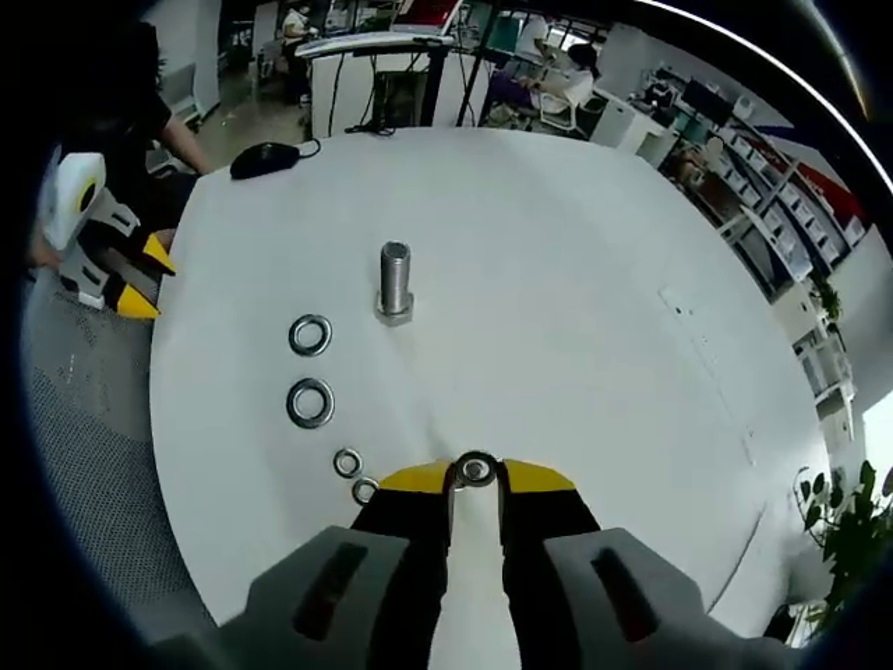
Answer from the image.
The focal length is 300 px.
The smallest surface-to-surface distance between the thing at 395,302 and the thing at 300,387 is 6 centimeters.
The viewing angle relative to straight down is 31 deg.
